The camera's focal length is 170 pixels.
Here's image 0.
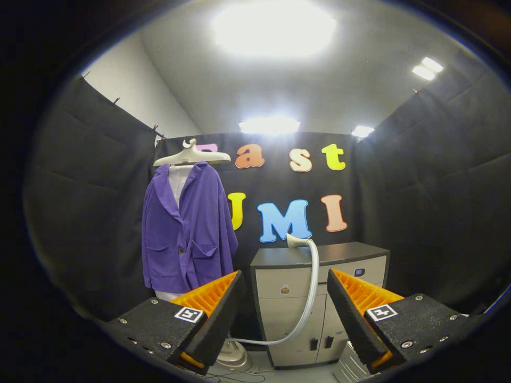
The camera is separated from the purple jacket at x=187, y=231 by 58.9 centimetres.
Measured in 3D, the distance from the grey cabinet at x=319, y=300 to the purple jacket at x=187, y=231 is 55.9 centimetres.
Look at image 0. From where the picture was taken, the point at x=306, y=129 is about 356.4 centimetres away.
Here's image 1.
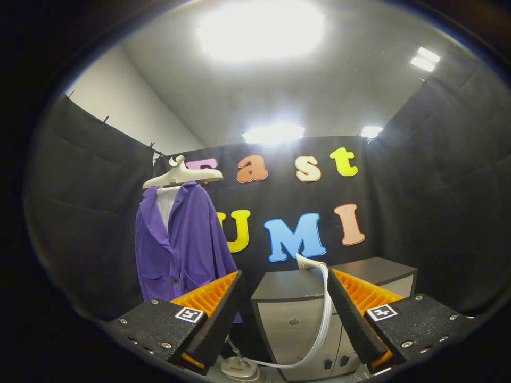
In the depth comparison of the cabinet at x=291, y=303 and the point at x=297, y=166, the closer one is the cabinet at x=291, y=303.
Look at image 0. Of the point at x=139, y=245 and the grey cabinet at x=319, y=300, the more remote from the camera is the point at x=139, y=245.
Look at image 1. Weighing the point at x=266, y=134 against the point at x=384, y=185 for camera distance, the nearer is the point at x=384, y=185.
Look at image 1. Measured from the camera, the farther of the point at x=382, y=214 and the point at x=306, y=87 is the point at x=306, y=87.
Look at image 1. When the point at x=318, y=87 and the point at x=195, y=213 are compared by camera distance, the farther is the point at x=318, y=87.
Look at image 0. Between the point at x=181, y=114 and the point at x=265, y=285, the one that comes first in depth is the point at x=265, y=285.
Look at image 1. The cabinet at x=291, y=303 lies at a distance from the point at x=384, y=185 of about 94.5 centimetres.
